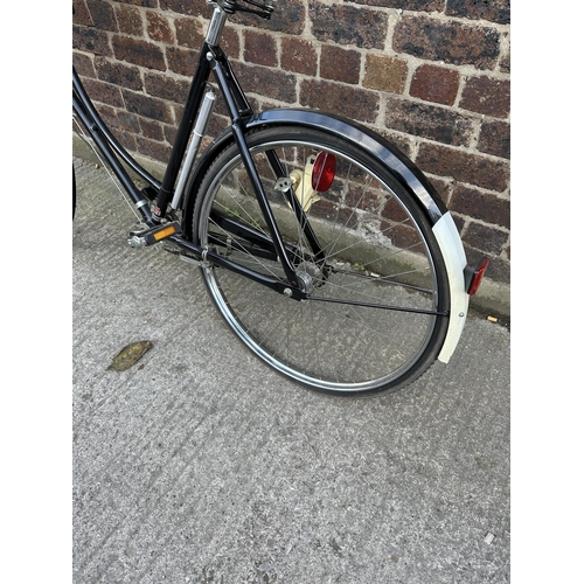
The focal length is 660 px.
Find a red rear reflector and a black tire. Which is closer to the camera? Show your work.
Red rear reflector: pixel (324, 172), depth ≈ 125.2 cm
Black tire: pixel (349, 271), depth ≈ 158.7 cm
Compare the depths: 125.2 < 158.7
Closer: red rear reflector
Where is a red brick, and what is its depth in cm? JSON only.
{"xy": [447, 41], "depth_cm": 133.3}
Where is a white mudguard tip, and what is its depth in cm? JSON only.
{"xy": [454, 282], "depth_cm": 118.8}
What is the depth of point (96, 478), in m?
1.345
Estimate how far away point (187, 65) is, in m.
1.687
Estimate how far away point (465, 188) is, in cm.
151.5
